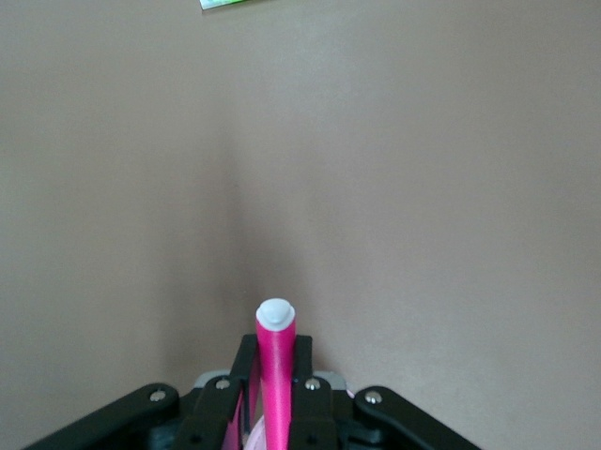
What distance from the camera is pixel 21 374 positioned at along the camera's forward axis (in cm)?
32.4

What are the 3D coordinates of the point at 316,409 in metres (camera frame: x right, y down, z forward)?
(0.004, 0.053, 0.105)

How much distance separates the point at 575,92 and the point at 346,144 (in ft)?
0.788

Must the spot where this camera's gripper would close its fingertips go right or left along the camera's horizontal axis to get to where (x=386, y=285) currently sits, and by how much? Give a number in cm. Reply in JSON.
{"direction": "right", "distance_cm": 8.6}

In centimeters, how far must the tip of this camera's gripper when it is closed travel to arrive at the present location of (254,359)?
2.5

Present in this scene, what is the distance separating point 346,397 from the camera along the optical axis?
0.390 feet

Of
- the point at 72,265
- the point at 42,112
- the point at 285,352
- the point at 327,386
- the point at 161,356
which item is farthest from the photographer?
the point at 42,112

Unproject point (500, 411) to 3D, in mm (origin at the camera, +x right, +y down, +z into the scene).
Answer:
(162, 151, 294)

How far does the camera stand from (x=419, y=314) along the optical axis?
318 mm

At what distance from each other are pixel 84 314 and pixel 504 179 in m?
0.416

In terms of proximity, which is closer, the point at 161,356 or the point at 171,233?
the point at 161,356

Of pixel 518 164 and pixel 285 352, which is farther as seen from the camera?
pixel 518 164

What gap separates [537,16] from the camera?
394 mm

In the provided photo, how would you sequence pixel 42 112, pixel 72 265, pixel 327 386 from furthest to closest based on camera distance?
pixel 42 112
pixel 72 265
pixel 327 386

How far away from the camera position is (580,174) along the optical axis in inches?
13.50

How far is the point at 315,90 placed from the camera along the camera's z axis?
0.385 meters

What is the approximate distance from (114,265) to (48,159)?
0.145m

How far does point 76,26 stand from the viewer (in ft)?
1.408

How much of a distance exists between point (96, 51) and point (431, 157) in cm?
39.5

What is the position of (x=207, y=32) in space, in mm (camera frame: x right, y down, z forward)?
(-110, -224, 414)

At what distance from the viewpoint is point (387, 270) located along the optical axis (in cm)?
33.0

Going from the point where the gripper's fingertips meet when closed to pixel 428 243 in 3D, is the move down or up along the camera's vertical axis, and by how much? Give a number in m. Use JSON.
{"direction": "up", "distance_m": 0.044}

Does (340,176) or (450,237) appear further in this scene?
(340,176)

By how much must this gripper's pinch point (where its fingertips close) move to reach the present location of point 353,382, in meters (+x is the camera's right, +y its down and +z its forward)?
(0.054, 0.073, 0.143)

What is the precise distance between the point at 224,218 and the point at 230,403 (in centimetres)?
25.6

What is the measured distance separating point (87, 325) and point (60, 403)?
0.067 metres

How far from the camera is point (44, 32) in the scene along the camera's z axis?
0.430m
